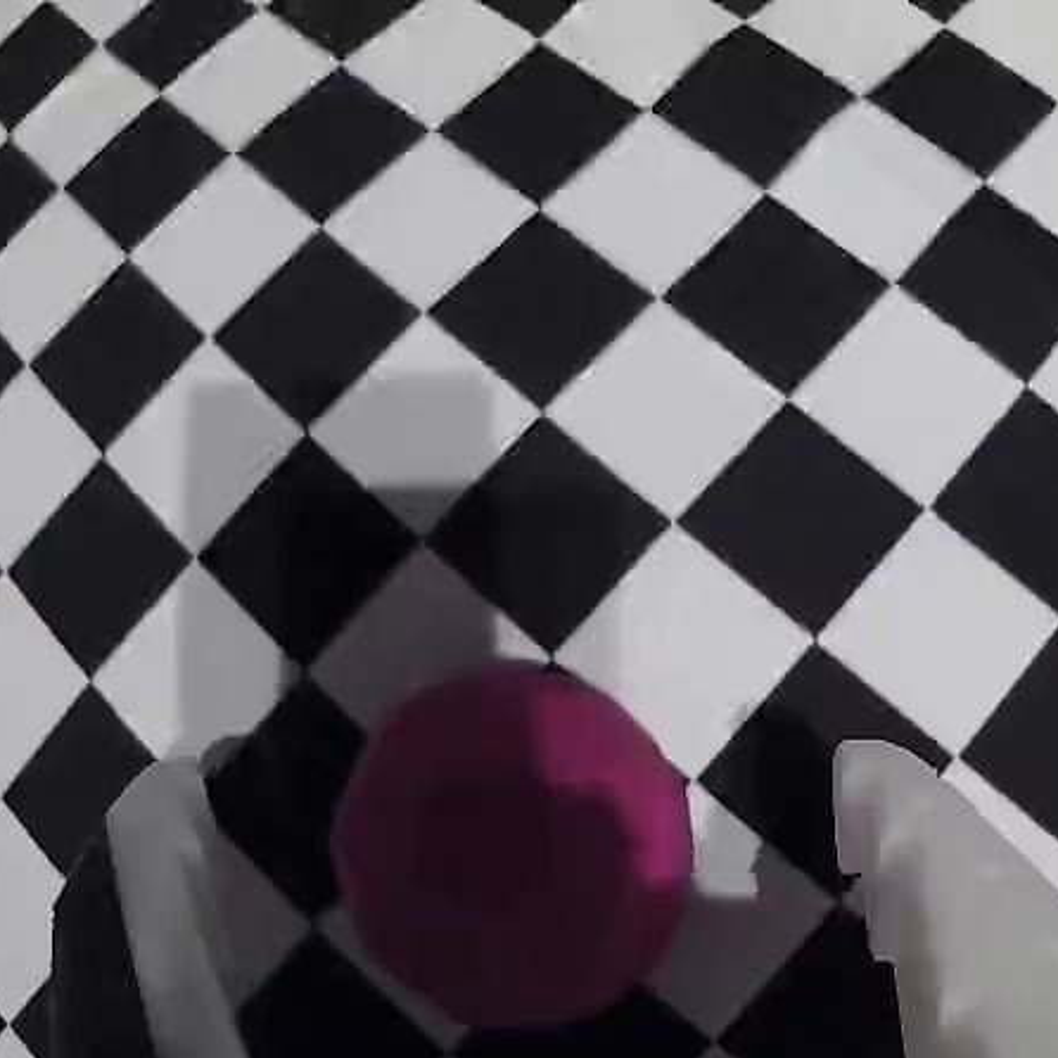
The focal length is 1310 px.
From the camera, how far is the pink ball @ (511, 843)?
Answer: About 11 centimetres.
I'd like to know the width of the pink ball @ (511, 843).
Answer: About 3 centimetres.
